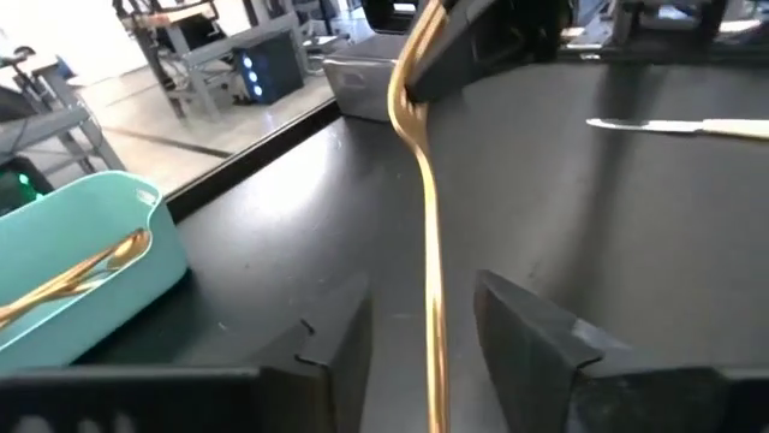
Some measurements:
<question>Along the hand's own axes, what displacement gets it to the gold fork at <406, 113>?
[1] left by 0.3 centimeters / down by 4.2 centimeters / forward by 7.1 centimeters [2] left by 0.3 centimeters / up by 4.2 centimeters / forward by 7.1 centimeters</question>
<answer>[2]</answer>
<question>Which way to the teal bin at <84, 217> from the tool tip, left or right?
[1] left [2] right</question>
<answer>[1]</answer>
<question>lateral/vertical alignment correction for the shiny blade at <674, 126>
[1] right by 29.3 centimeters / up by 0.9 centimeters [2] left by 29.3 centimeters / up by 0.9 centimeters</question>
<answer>[1]</answer>
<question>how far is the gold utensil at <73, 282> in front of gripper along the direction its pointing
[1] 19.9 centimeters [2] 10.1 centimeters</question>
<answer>[1]</answer>
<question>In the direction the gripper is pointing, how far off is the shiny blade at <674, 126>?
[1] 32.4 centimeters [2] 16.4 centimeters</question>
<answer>[1]</answer>
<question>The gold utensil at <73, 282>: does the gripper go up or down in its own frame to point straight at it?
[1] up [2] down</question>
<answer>[2]</answer>
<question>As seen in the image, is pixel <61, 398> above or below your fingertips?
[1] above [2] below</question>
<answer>[2]</answer>
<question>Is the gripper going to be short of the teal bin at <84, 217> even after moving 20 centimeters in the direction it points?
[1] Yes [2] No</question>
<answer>[1]</answer>
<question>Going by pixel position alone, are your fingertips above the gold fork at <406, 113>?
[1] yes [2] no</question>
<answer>[2]</answer>
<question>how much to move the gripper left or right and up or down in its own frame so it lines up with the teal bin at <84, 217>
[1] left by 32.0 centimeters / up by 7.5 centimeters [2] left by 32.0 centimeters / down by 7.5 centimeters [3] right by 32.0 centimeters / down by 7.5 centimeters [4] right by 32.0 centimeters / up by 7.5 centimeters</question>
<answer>[2]</answer>
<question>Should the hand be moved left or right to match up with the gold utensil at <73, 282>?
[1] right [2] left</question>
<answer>[2]</answer>
